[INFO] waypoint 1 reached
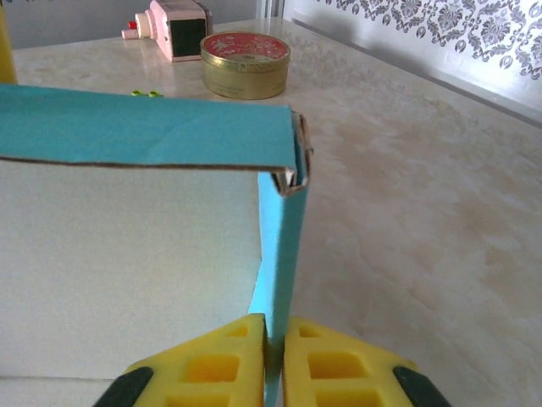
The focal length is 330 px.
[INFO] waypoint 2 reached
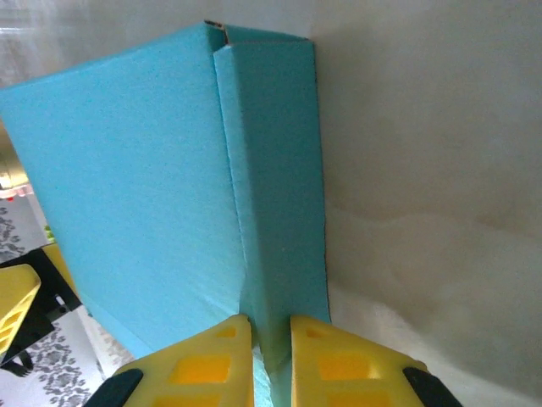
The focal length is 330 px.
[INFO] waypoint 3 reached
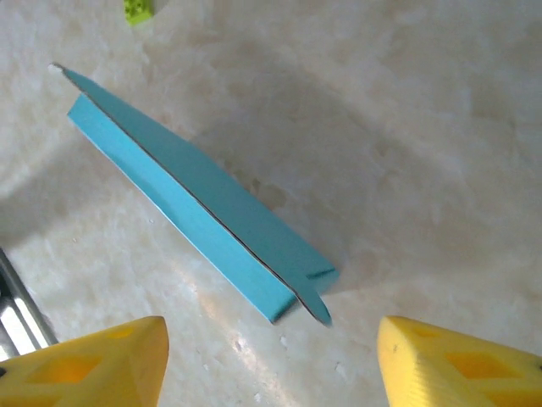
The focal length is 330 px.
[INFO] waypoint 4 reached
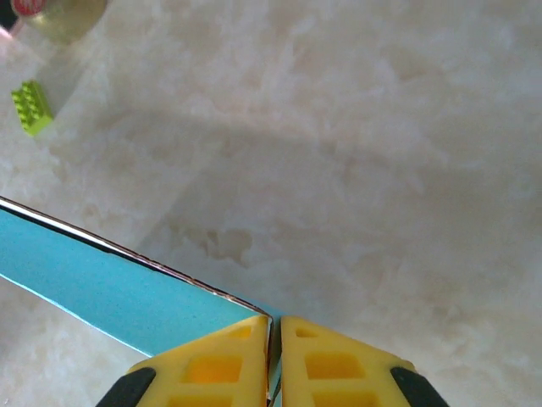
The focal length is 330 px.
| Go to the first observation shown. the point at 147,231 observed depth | 8.5cm |
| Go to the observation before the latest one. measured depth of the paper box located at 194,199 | 17.1cm |
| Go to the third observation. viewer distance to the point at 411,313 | 26.1cm |
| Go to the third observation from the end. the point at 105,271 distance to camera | 16.6cm |
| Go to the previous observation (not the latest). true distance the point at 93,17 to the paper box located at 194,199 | 38.7cm |
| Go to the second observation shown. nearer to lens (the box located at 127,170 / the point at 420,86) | the point at 420,86 |
